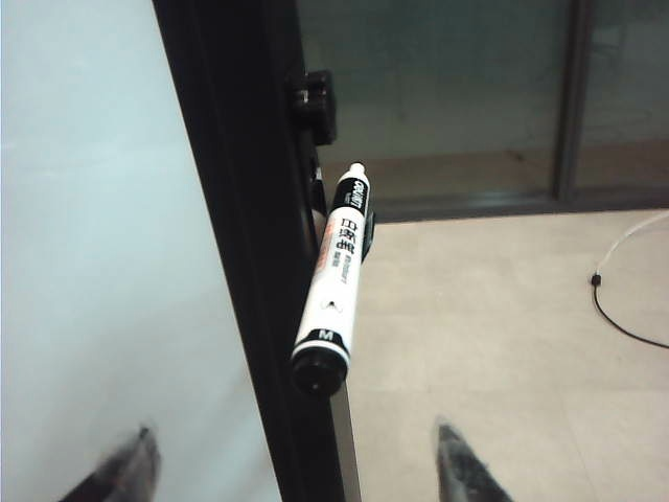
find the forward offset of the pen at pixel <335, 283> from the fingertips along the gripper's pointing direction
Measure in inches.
2.0
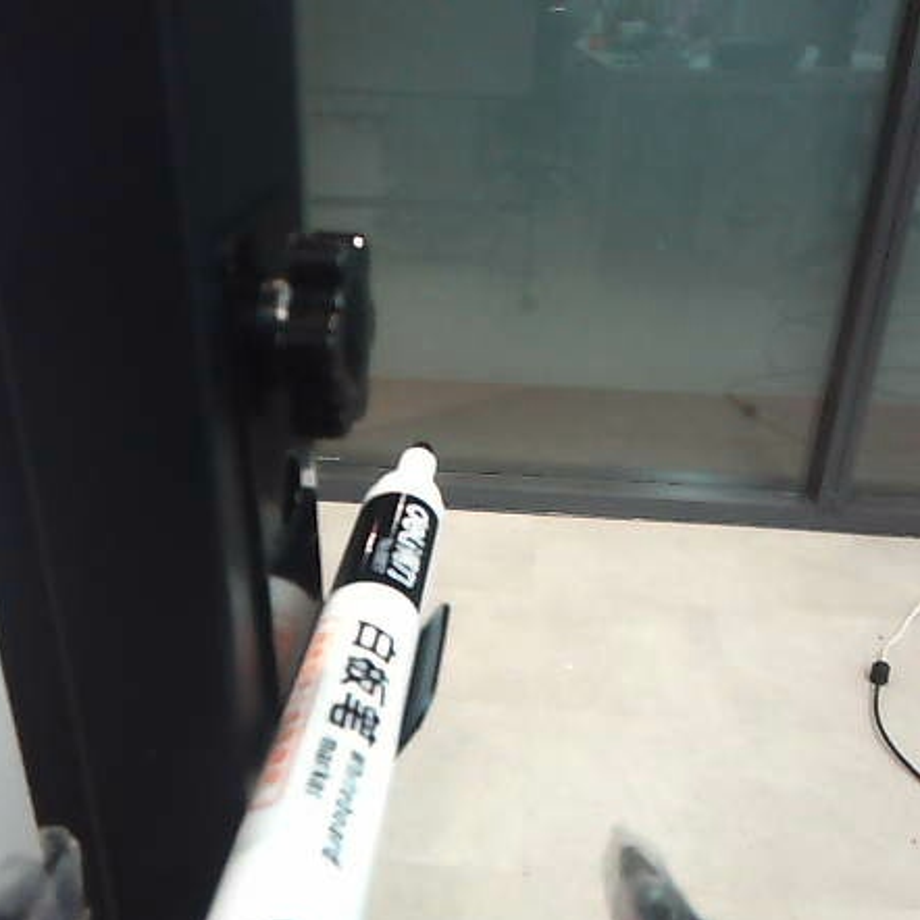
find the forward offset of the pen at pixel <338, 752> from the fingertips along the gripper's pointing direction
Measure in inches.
0.5
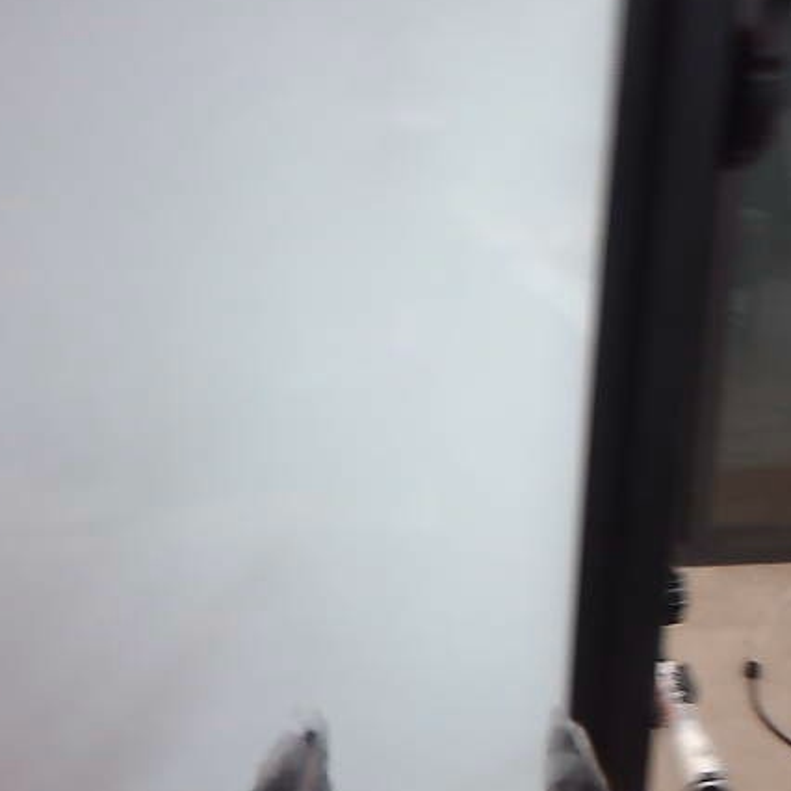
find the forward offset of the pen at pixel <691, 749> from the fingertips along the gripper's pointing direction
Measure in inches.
6.4
